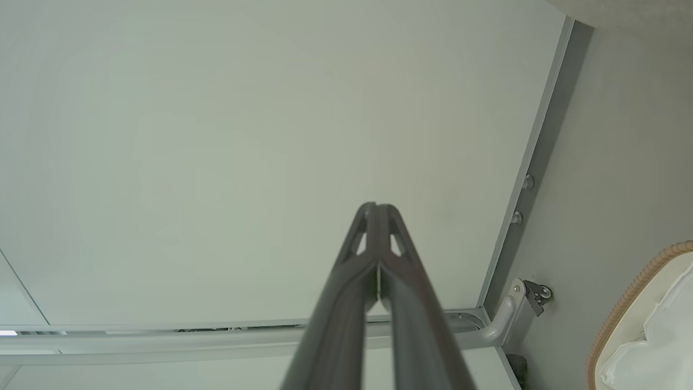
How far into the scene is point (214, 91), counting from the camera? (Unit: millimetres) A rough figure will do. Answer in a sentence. Point (214, 91) has a depth from the camera of 589 millimeters.
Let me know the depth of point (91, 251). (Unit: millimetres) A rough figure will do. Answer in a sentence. Looking through the camera, point (91, 251) is about 737 millimeters away.
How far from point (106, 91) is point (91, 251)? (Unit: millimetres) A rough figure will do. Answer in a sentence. The actual distance between point (91, 251) and point (106, 91) is close to 373 millimeters.
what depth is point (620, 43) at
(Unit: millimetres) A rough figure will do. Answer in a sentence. The camera is separated from point (620, 43) by 512 millimeters.
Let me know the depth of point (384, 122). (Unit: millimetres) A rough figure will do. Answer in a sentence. The camera is separated from point (384, 122) by 641 millimeters.
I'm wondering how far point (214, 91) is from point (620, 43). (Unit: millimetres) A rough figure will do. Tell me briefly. Straight-line distance, point (620, 43) to point (214, 91): 709 millimeters.
